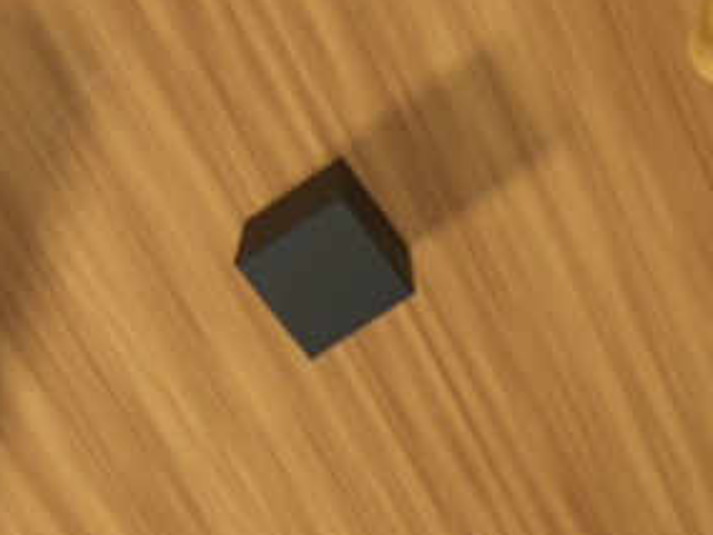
* **pixel (277,448) camera range:** 12.1 inches
* **the block at (325,259)/pixel (312,491) farther from lens:** pixel (312,491)
* **deeper of pixel (174,28) and pixel (297,473):** pixel (297,473)
* **camera depth of pixel (498,267):** 11.3 inches
